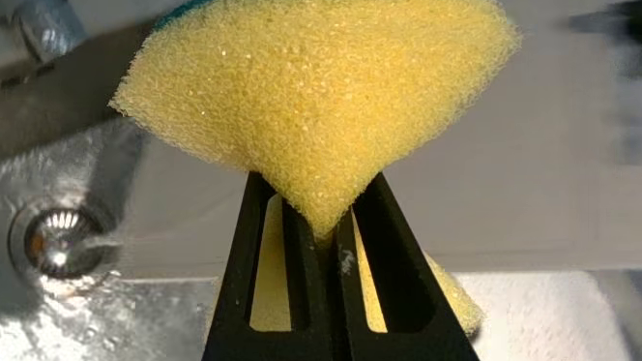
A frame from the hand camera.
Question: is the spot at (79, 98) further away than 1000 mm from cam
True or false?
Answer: false

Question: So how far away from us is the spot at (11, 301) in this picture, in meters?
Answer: 0.580 m

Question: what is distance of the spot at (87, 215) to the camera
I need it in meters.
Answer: 0.642 m

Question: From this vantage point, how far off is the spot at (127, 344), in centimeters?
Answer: 62.9 cm

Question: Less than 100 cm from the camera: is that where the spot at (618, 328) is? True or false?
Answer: true

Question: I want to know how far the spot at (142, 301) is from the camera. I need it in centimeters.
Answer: 64.5 cm

